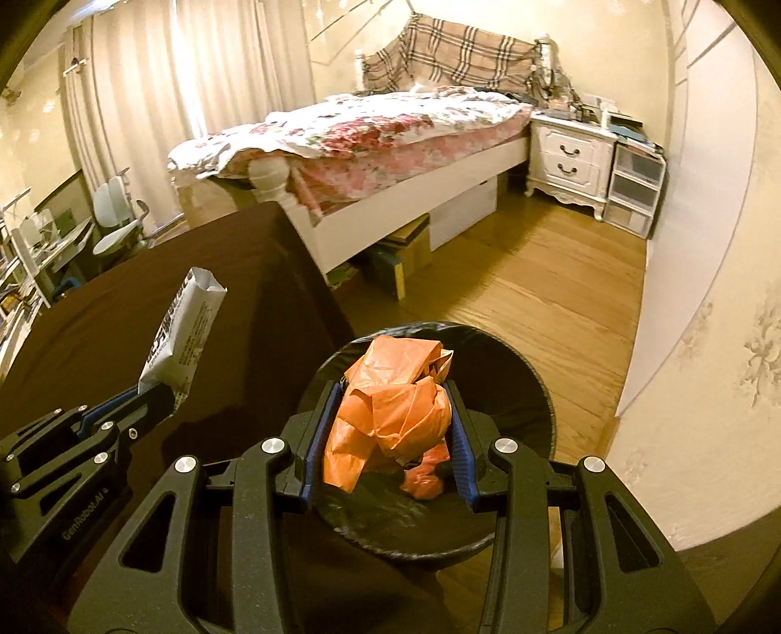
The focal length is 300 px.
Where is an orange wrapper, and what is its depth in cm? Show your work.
Position in the image: (394, 410)
Edges: (341, 403), (445, 430)
Apparent span = sqrt((445 - 341)^2 + (430 - 403)^2) = 107 px
Physical span ≈ 3.5 cm
Depth = focal length * physical span / apparent span = 300 * 3.5 / 107 = 9.8 cm
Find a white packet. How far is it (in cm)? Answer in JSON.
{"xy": [172, 362], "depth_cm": 11.7}
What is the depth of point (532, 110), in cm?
135.3
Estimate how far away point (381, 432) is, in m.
0.089
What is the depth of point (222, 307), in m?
0.231
